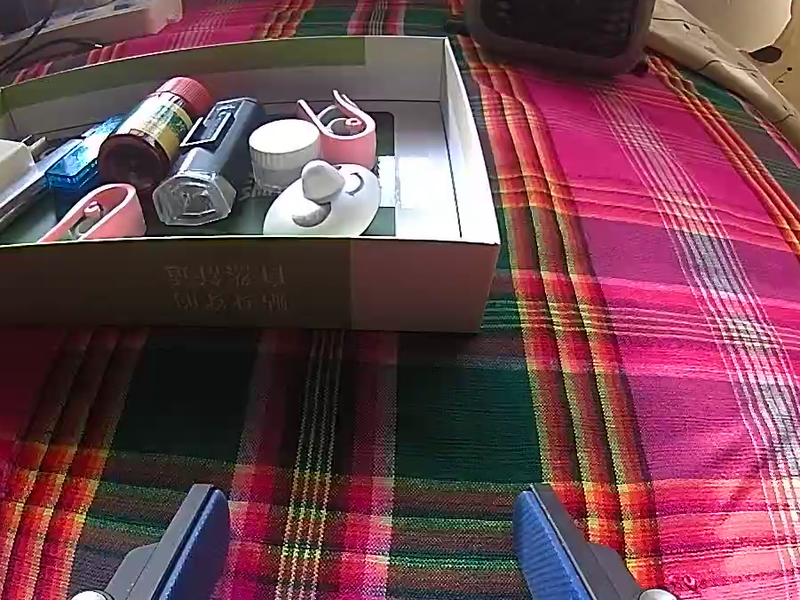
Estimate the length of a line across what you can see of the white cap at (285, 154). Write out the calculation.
True size ≈ 2.5 cm
Endpoints: (251, 159), (320, 150)
Apparent size = √((320 - 251)² + (159 - 150)²) = 70 px
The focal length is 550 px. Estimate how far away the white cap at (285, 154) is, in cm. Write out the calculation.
Distance = focal length × true size / apparent size = 550 × 2.5 / 70 = 19.6 cm
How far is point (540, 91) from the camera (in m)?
0.266
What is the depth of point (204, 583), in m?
0.093
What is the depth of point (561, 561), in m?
0.085
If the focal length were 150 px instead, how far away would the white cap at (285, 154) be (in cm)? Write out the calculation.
Distance = focal length × true size / apparent size = 150 × 2.5 / 70 = 5.4 cm
